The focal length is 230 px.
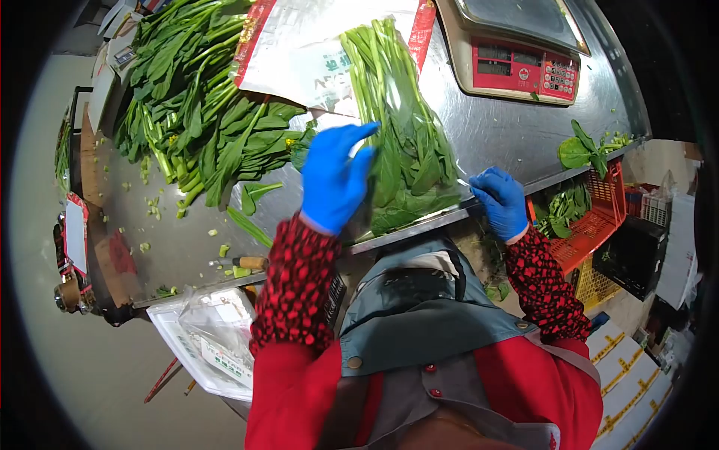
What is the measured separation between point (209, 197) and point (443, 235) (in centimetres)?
70.1

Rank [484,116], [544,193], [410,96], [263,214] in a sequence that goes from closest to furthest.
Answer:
[410,96] → [484,116] → [263,214] → [544,193]

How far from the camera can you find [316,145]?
0.845ft

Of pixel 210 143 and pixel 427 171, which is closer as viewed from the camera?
pixel 427 171

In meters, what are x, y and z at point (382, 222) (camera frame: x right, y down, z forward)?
(0.034, 0.004, 0.363)

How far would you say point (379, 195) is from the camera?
1.130 ft

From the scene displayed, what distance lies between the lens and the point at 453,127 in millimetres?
357

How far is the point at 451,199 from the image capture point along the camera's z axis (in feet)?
1.106

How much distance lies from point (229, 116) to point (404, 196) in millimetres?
366

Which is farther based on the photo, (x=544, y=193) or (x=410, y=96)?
(x=544, y=193)

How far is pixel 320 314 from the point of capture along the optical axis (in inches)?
11.65

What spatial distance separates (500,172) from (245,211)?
0.461 m

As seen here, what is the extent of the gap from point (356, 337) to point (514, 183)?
0.283 m

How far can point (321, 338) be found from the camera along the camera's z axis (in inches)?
11.56

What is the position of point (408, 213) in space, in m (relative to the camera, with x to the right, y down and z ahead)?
(0.075, -0.010, 0.353)

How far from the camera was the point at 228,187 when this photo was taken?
0.418 metres

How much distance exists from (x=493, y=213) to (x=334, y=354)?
269mm

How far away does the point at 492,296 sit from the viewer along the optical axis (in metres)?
1.255

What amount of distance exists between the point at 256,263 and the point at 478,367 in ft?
1.377

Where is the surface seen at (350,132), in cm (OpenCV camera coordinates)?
(-1.1, -9.7, 24.3)

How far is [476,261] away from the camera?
1154mm

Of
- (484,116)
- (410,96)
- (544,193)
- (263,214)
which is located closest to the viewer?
(410,96)
